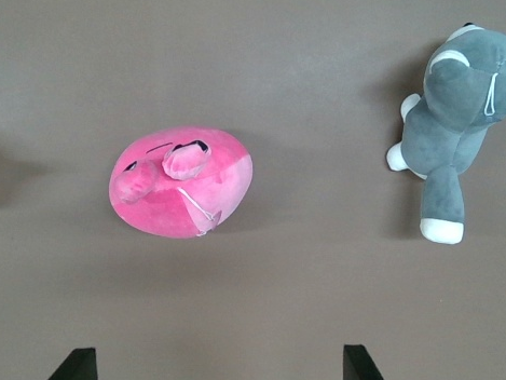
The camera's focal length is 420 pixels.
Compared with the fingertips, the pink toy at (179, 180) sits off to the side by 65 millimeters to the left.
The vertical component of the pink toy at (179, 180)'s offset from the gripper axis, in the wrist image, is 46 millimeters up.
